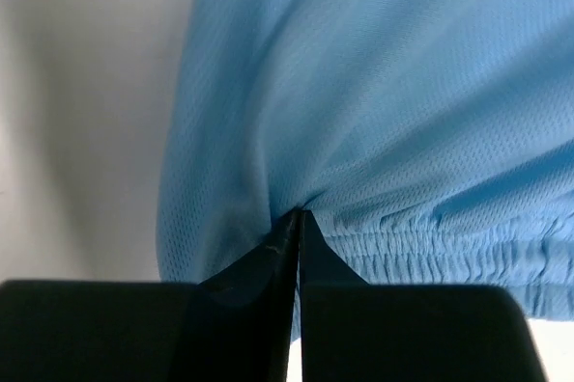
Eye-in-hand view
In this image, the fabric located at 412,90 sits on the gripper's right.
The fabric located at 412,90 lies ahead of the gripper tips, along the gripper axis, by 2 cm.
